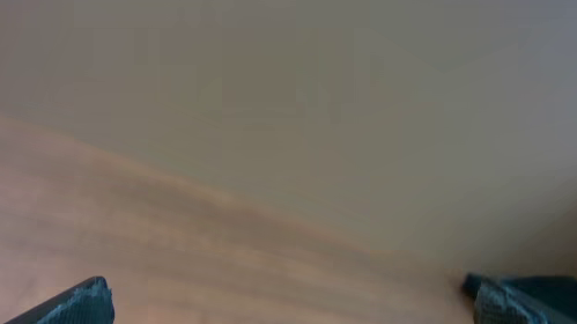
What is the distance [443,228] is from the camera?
30.67 inches

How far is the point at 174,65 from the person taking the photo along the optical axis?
1.840 ft

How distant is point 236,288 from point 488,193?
55.6 cm

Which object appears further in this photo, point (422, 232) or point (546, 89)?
point (422, 232)

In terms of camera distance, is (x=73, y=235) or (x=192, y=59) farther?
(x=192, y=59)

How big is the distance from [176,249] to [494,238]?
0.69 meters

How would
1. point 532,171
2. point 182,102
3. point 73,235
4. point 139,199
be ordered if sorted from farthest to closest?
point 532,171 → point 182,102 → point 139,199 → point 73,235

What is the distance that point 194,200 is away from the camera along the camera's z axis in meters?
0.60

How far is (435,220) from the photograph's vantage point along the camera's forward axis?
2.507 ft

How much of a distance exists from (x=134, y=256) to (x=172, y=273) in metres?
0.05

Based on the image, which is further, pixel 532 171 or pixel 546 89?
pixel 532 171

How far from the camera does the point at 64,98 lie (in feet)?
1.85

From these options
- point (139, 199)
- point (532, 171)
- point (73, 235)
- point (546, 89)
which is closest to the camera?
point (73, 235)

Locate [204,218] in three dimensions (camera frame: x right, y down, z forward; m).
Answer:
(-0.127, 0.085, 0.570)

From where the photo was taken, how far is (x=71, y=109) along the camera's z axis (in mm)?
572

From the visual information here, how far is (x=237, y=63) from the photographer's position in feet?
1.87

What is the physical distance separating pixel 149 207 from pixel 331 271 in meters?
0.30

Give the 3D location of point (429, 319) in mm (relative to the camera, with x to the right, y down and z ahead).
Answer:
(233, 261, 611)

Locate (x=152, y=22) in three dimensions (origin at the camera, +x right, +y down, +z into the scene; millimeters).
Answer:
(-191, -195, 529)

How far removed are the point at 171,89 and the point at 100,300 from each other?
1.722 ft

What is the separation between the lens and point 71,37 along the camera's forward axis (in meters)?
0.53

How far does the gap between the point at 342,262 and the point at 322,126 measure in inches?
9.31

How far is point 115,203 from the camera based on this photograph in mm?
505
